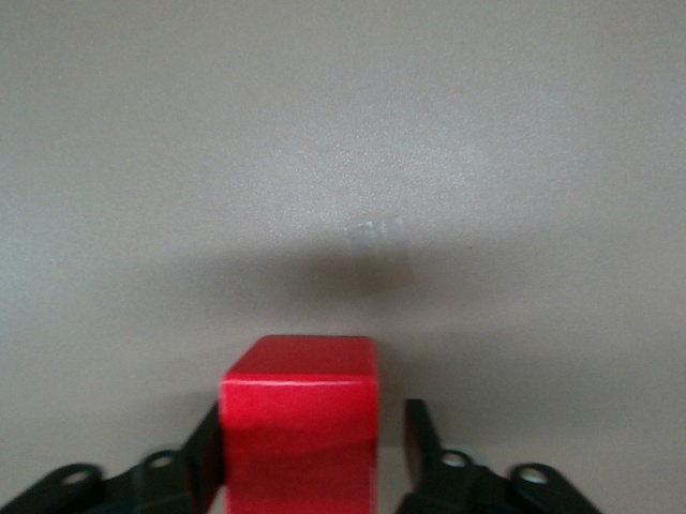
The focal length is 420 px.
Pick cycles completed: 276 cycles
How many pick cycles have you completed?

I have completed 276 pick cycles.

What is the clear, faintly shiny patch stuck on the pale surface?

It looks like a small piece of transparent tape.

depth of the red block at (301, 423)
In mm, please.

131 mm

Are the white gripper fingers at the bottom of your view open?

The gripper fingers are black, not white, and the right one is not touching the block.

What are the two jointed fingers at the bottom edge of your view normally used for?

They are normally used for gripping and holding objects.

